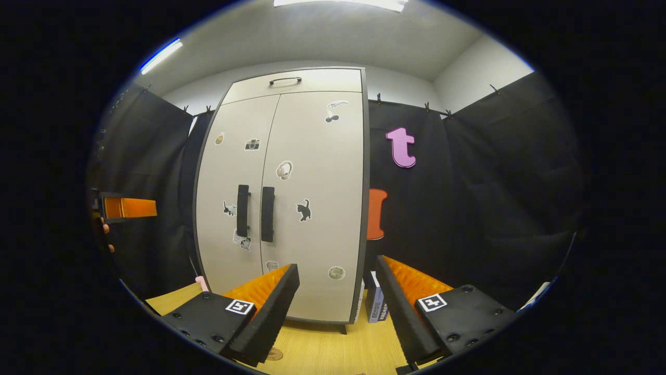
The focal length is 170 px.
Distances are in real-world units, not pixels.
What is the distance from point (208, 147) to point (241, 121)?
0.152 metres

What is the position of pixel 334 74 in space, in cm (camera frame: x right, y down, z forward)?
(0.1, -50.3, 47.8)

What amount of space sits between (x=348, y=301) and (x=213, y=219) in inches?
19.27

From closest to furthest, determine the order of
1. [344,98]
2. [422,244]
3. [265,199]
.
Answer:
1. [265,199]
2. [344,98]
3. [422,244]

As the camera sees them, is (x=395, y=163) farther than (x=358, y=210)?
Yes

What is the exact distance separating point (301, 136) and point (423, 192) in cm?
79.2

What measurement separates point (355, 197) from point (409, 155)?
0.713 meters

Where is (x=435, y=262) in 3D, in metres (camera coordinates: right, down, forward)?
(0.635, 0.502, 0.806)

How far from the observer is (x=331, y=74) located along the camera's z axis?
1.567 feet

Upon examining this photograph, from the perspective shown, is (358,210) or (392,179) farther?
(392,179)

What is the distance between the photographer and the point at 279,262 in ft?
1.274

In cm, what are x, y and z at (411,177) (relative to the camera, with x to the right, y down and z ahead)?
(46.3, -9.4, 90.7)

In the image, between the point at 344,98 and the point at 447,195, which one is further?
the point at 447,195

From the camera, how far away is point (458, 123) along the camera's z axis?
82.9 centimetres

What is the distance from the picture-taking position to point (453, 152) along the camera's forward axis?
884 millimetres

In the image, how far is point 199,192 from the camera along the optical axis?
0.400 metres

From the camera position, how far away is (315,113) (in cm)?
44.6

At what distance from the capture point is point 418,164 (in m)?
0.917

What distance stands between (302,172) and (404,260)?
831 mm

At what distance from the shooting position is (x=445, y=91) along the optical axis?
4.459 feet

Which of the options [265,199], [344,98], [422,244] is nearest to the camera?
[265,199]

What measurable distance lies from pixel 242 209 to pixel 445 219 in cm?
103.4

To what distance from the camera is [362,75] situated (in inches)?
19.26
